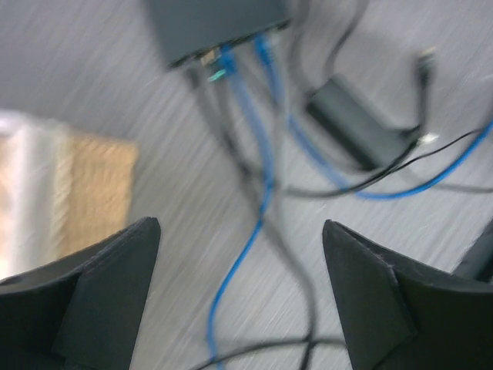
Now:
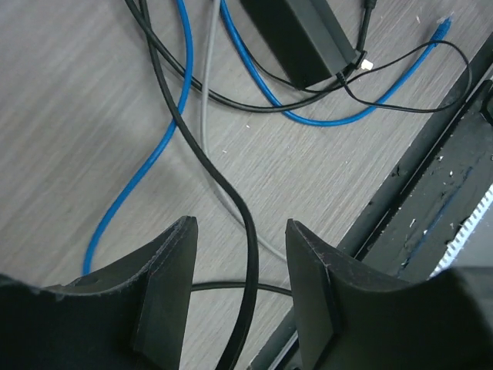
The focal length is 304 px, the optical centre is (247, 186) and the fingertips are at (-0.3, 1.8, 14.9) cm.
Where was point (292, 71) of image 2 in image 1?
[356, 157]
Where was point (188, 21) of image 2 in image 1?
[266, 137]
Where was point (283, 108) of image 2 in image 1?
[352, 189]
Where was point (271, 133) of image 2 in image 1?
[343, 212]
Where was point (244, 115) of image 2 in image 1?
[317, 201]
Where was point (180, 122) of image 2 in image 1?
[265, 217]
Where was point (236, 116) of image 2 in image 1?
[310, 203]
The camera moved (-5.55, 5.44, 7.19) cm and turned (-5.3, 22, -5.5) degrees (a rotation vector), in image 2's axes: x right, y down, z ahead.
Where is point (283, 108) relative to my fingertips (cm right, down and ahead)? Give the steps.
In image 1: (352, 189)
Lens distortion: small
With the camera's turn undone = (352, 189) rotated by (5.3, -22, 5.5) degrees = (232, 165)
Parallax in y = 165 - 108 = 57 px
Pixels from centre = 165 - 186 = -21 px
Depth = (focal length * move down - pixels from centre * move ahead) / parallax = (304 * 5.44 - (-21) * 7.19) / 57 = (1653.76 - (-150.99)) / 57 = 1804.75 / 57 = 31.7 cm
Right of the camera = (x - centre x) * depth / focal length = (283 - 247) * 31.7 / 304 = 3.8 cm
Down from the camera = (y - centre y) * depth / focal length = (108 - 186) * 31.7 / 304 = -8.1 cm
From the fingertips = (right, down, depth) - fingertips = (3.8, -8.1, 31.7) - (-0.3, 1.8, 14.9) = (4.1, -9.9, 16.8) cm
Between the fingers? no
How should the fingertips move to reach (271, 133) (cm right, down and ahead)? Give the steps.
In image 1: (343, 212)
Lens distortion: small
With the camera's turn undone = (343, 212) rotated by (5.3, -22, 5.5) degrees = (222, 186)
Parallax in y = 186 - 133 = 53 px
Pixels from centre = 186 - 186 = 0 px
Depth = (focal length * move down - pixels from centre * move ahead) / parallax = (304 * 5.44 - 0 * 7.19) / 53 = (1653.76 - 0) / 53 = 1653.76 / 53 = 31.2 cm
Right of the camera = (x - centre x) * depth / focal length = (271 - 247) * 31.2 / 304 = 2.5 cm
Down from the camera = (y - centre y) * depth / focal length = (133 - 186) * 31.2 / 304 = -5.4 cm
From the fingertips = (right, down, depth) - fingertips = (2.5, -5.4, 31.2) - (-0.3, 1.8, 14.9) = (2.8, -7.2, 16.3) cm
Between the fingers? no
